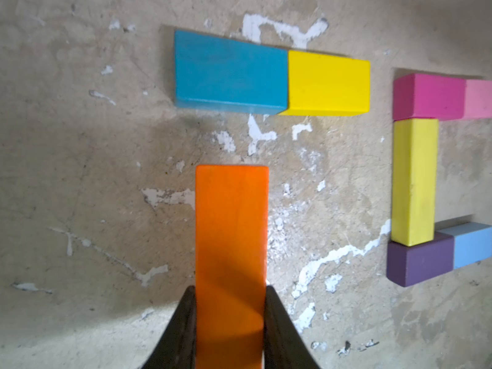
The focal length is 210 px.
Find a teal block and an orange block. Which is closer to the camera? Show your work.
Teal block: at (231, 76), depth ≈ 10.2 cm
Orange block: at (231, 187), depth ≈ 7.9 cm
Depths: 7.9 < 10.2
Closer: orange block
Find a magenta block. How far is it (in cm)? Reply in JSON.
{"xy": [427, 96], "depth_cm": 14.9}
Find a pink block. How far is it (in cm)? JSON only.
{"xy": [477, 105], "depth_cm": 16.9}
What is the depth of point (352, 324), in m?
0.164
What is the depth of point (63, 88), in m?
0.094
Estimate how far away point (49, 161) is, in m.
0.094
